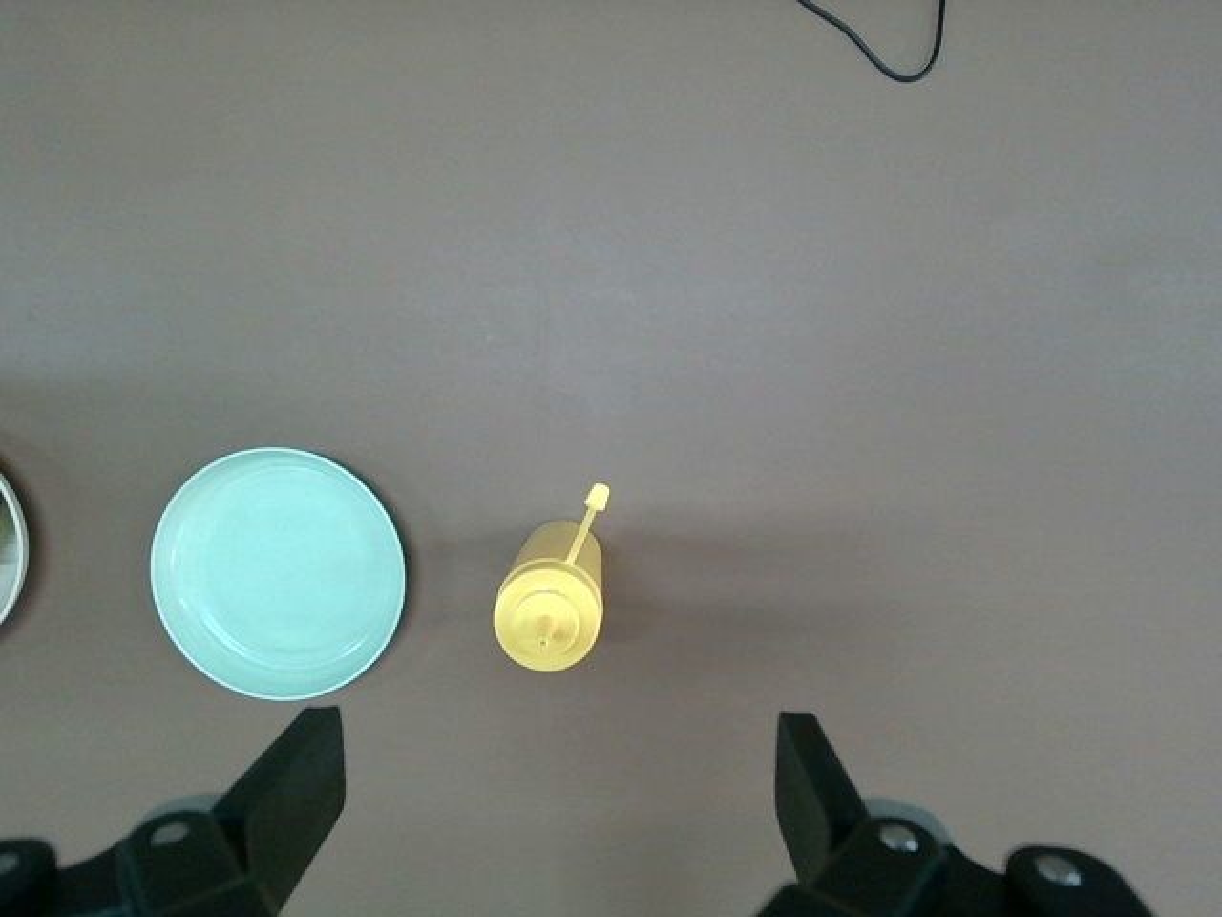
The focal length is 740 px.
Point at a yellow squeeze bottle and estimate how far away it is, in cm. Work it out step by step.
Pixel: (548, 600)
Edge pixels: (508, 574), (600, 579)
Size in the image = sqrt((600 - 508)**2 + (579 - 574)**2) = 92 px
Real size ~ 5.6 cm
Depth = focal length * real size / size in the image = 740 * 5.6 / 92 = 45.0 cm
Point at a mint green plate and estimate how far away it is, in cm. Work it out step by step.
Pixel: (277, 568)
Edge pixels: (238, 454), (318, 695)
Size in the image = sqrt((318 - 238)**2 + (695 - 454)**2) = 254 px
Real size ~ 19.7 cm
Depth = focal length * real size / size in the image = 740 * 19.7 / 254 = 57.4 cm
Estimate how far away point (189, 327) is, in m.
0.58
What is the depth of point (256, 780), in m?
0.12
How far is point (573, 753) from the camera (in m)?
0.60
